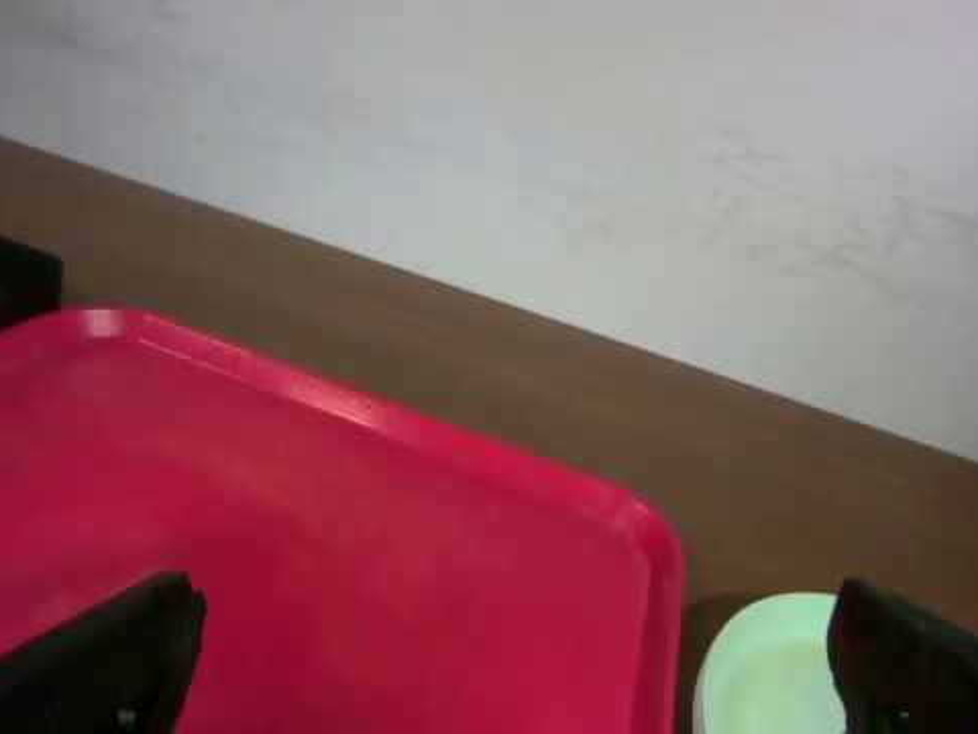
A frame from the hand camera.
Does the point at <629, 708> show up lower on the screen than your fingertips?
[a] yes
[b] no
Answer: [a]
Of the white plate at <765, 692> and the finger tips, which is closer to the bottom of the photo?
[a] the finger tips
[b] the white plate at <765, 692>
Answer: [b]
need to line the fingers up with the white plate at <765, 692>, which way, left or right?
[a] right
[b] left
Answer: [a]
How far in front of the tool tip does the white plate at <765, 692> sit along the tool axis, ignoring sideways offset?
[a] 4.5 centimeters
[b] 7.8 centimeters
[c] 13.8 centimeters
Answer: [c]
